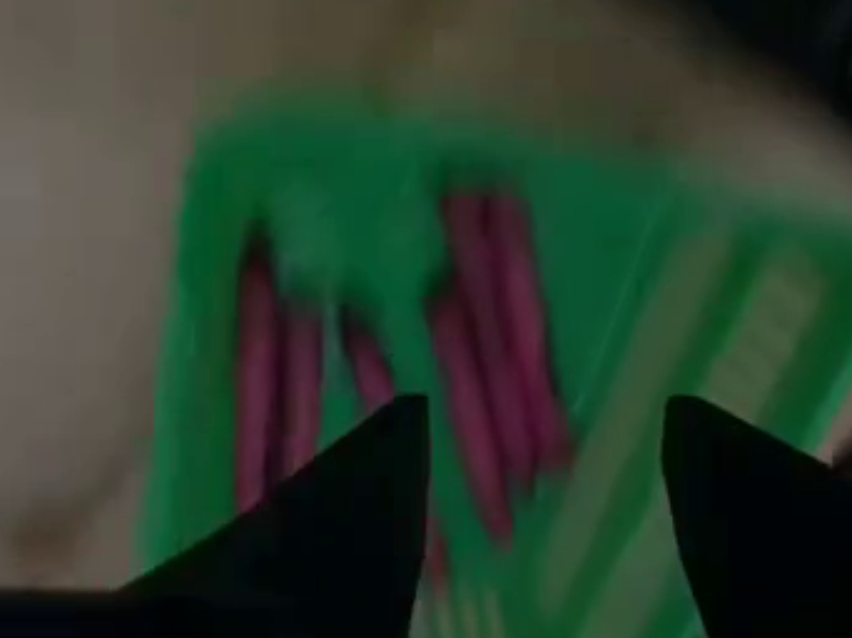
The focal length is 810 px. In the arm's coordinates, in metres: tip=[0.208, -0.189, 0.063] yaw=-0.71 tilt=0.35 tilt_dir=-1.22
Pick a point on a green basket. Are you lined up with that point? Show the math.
Green basket: at (718, 295)
Going straight down, the gripper lands at: (426, 227)
Gap right in the image ≈ 0.055 m
Gap up in the image ≈ -0.012 m
Image right, in the arm's axes = (cos(yaw), sin(yaw)) = (cos(-0.71), sin(-0.71)) = (0.758, -0.652)
Image up, in the arm's axes = (-sin(yaw), cos(yaw)) = (0.652, 0.758)
Move = gap right · image right + gap up · image up = 0.055 · (0.758, -0.652) + (-0.012) · (0.652, 0.758) = (0.034, -0.045) m
Goal = tip + move = (0.208, -0.189) + (0.034, -0.045) = (0.242, -0.234) m
Distance to move = √(0.034² + (-0.045)²) = 0.056 m
Lined up (within 0.02 m)? 0.056 ≥ 0.02, so no
